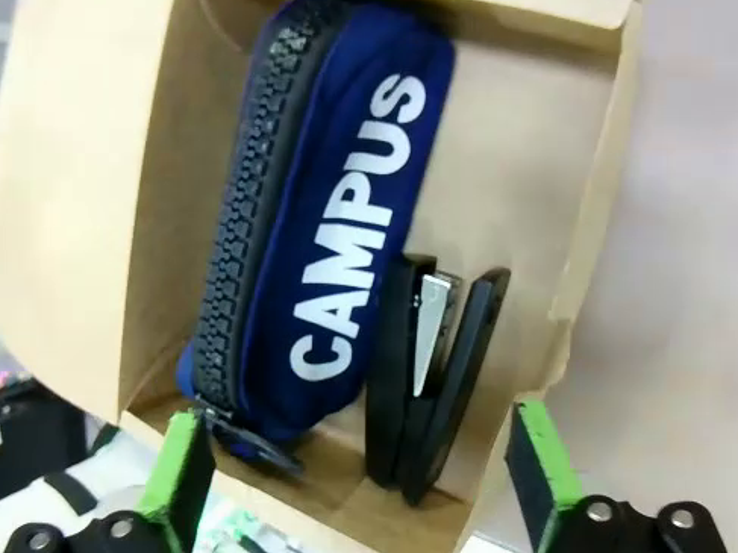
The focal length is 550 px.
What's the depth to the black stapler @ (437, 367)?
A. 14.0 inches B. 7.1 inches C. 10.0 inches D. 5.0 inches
C
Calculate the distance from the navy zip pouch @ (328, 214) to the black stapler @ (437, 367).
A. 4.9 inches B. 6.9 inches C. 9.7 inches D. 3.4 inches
D
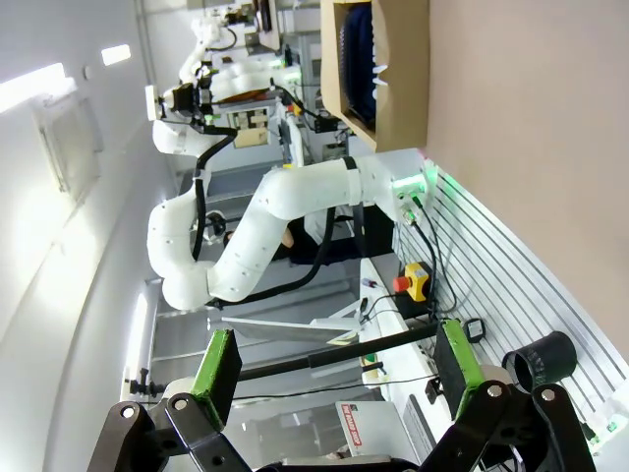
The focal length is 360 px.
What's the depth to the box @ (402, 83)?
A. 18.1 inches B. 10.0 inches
A
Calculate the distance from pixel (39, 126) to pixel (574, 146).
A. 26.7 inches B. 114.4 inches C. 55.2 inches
B
